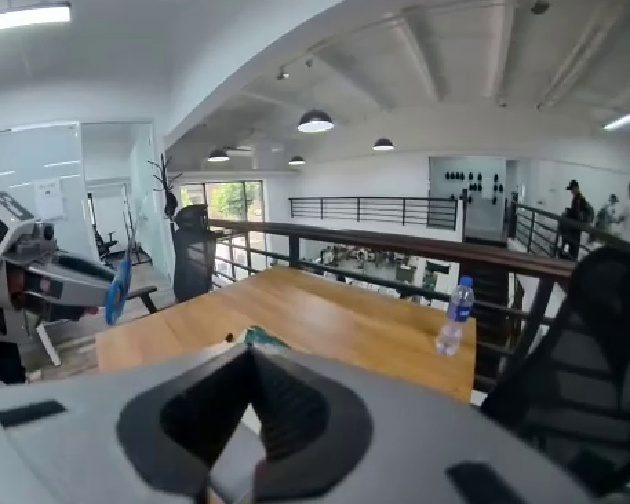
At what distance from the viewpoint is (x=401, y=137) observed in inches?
201.23

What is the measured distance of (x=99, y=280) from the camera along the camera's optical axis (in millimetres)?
144

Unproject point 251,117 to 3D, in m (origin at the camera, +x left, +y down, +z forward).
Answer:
(1.461, -3.480, 4.593)

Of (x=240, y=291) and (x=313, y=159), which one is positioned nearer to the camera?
(x=240, y=291)

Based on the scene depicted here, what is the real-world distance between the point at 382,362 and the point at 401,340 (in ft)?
0.395

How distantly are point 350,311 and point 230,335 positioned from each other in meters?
0.439

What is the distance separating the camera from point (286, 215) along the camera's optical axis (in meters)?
7.597

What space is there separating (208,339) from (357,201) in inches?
248.57

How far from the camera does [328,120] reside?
262.3 cm

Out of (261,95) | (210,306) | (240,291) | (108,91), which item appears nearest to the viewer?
(210,306)

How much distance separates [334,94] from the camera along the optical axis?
13.415 ft

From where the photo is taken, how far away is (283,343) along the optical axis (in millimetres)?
500

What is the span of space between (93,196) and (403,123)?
24.703 ft

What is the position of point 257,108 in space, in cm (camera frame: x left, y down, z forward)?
(119.1, -341.5, 416.7)

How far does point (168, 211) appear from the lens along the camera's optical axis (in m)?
1.853

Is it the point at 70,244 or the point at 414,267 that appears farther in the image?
the point at 414,267

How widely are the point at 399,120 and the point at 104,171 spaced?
682.6cm

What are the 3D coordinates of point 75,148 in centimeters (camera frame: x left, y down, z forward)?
(254.3, -118.6, 115.4)

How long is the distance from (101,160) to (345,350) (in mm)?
4397

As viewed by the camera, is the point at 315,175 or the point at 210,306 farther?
the point at 315,175

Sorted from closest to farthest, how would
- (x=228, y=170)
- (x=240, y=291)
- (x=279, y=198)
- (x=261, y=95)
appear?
1. (x=240, y=291)
2. (x=261, y=95)
3. (x=228, y=170)
4. (x=279, y=198)

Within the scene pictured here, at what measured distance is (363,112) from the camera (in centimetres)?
511.0

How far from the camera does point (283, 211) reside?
7.453m
